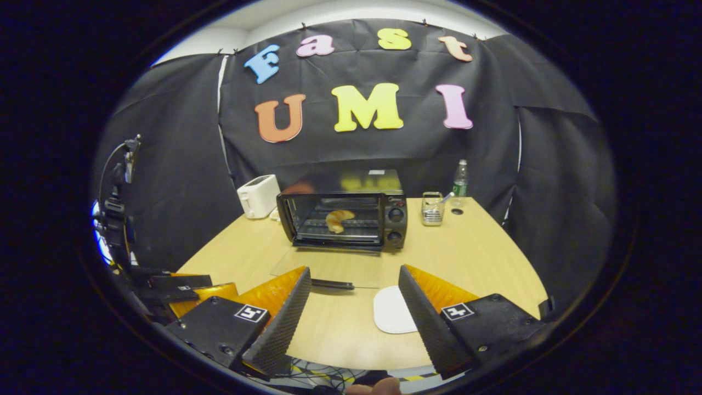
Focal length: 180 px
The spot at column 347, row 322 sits 27.8 centimetres from the camera.
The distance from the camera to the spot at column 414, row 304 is 9.6 centimetres.
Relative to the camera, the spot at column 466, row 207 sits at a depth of 65.8 centimetres.
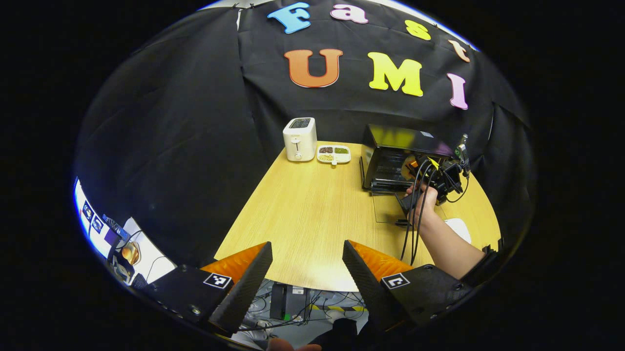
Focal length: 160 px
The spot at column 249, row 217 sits 43.0 centimetres from the camera.
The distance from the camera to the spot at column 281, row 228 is 40.3 centimetres.
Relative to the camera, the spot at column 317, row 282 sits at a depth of 27.8 centimetres.
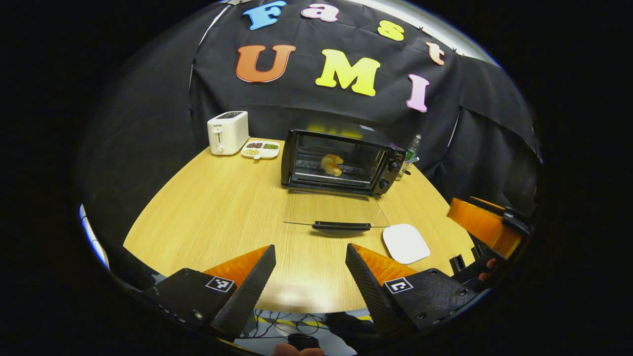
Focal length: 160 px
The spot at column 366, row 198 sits 46.1 centimetres from the camera.
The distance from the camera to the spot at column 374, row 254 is 11.8 centimetres.
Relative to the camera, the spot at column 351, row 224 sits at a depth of 32.1 centimetres.
